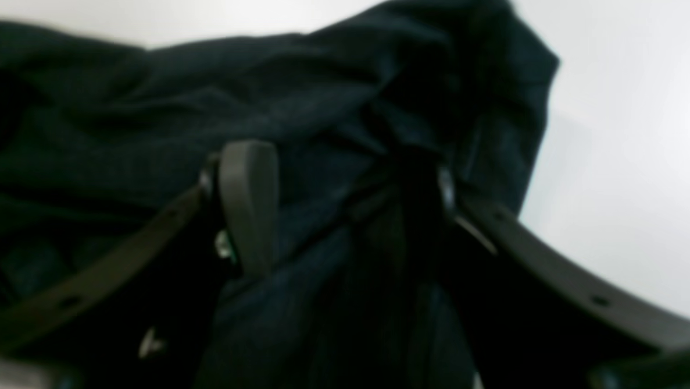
<question>the point at (24, 264) or the point at (328, 124) nearer to camera</question>
<answer>point at (328, 124)</answer>
<question>From this vantage point, how far off is the point at (124, 260) (mm)?</question>
<answer>63</answer>
<question>What distance separates the point at (30, 125) from the camera (mm)?</question>
<answer>142</answer>
<question>Is the point at (347, 138) more remote from the camera than the point at (31, 289)?</question>
<answer>No.</answer>
